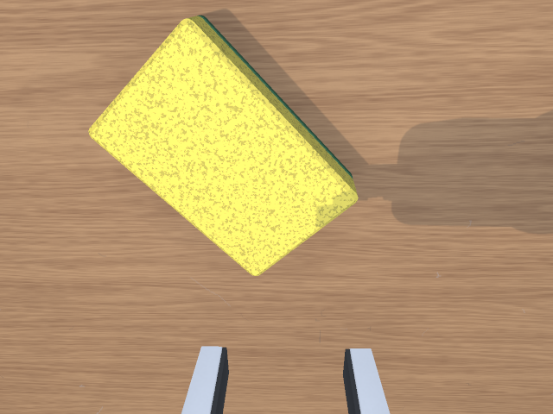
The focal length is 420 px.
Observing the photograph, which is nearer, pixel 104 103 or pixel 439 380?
pixel 104 103

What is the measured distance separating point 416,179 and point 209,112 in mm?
109

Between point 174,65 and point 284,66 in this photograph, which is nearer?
point 174,65

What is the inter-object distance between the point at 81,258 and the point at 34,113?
3.40 inches

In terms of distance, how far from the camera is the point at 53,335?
276mm

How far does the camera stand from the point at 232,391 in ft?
0.960

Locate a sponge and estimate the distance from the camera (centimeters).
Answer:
(224, 148), 18.0 centimeters

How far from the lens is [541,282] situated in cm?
23.7

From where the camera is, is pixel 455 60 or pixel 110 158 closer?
pixel 455 60

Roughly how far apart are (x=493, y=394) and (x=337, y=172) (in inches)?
8.21

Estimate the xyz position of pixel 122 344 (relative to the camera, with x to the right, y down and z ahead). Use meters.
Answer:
(-0.103, 0.092, 0.277)

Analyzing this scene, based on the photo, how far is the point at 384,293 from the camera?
0.246 m

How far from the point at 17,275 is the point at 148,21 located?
0.175 m

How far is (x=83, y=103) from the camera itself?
0.662 feet

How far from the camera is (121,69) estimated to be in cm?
19.3

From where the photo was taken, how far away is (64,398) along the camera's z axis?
0.306 meters

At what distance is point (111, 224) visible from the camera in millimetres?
233

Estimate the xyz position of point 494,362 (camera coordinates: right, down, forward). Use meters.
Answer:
(0.140, 0.100, 0.267)
